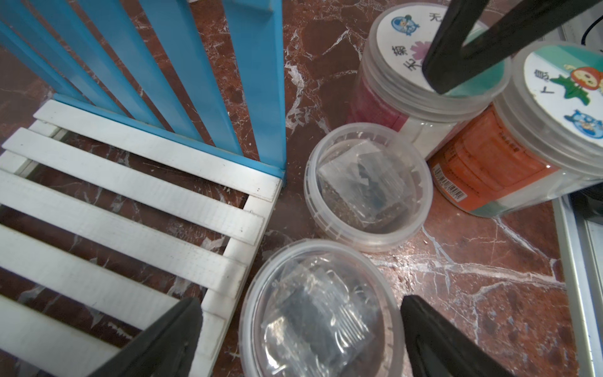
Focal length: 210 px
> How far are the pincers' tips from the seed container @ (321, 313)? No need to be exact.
About 1 cm straight-line.
